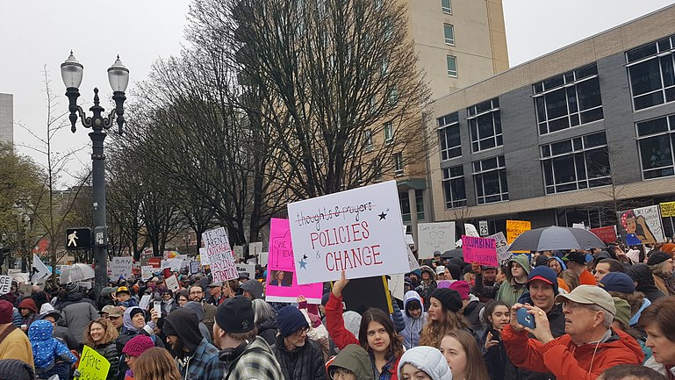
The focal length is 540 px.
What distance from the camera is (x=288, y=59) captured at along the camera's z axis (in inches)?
890

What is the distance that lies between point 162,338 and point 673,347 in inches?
228

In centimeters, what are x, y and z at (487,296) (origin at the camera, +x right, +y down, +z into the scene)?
(228, 161, 816)

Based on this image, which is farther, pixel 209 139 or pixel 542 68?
pixel 542 68

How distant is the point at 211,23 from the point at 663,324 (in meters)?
22.6

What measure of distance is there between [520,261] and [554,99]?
1259 inches

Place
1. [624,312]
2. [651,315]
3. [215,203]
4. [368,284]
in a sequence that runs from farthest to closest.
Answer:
[215,203] > [368,284] > [624,312] > [651,315]

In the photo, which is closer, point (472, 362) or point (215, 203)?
point (472, 362)

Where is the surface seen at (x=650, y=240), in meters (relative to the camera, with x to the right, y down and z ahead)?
(8.84, 1.44, 15.15)

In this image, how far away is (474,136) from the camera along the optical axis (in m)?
41.0

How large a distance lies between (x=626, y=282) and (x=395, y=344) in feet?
7.94

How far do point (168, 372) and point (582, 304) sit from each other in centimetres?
280

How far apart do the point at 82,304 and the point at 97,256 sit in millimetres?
2016

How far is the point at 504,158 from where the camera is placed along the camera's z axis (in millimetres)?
38657

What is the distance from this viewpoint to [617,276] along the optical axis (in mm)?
5287

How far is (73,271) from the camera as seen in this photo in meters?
19.9

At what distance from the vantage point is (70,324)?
349 inches

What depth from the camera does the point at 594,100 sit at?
3295 centimetres

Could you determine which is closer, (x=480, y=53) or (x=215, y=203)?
(x=215, y=203)

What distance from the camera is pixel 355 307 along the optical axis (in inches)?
223

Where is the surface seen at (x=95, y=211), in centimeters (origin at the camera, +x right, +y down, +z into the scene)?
(-489, 44, 1085)

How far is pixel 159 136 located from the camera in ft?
91.3

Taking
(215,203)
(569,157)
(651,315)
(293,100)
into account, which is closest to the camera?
(651,315)
